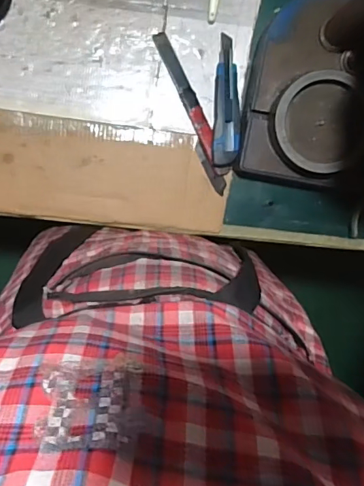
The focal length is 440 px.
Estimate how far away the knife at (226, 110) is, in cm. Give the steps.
Opposite edges: (227, 34), (222, 172)
Actual size across the line of sight ~ 19.0 cm
Size in pixels = sqrt((227 - 222)**2 + (172 - 34)**2) = 138 px
Depth = focal length * actual size / size in pixels = 440 * 19.0 / 138 = 60.6 cm
